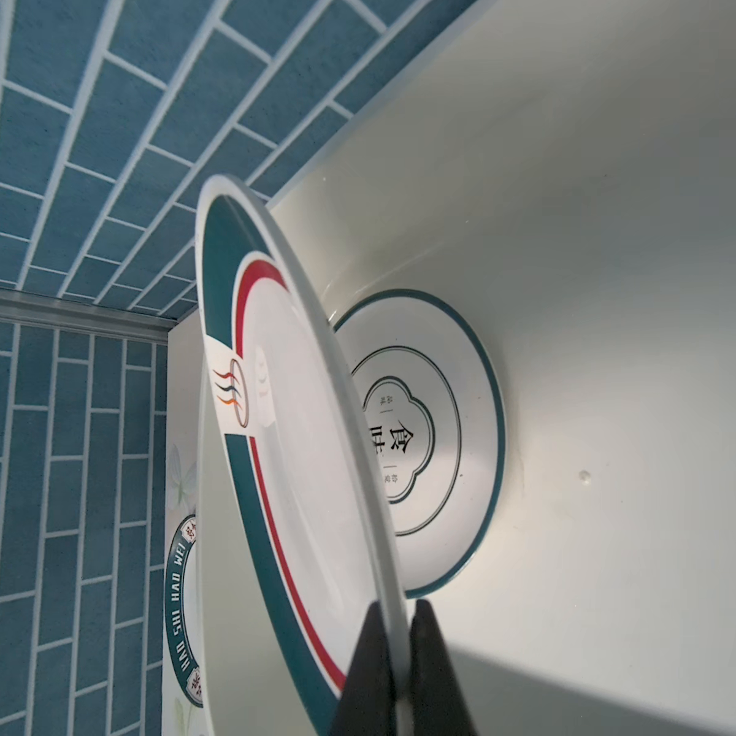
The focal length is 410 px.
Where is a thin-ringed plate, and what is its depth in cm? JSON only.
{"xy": [424, 376], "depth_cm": 25.6}
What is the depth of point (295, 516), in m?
0.176
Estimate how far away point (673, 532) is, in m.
0.168
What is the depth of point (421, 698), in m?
0.066
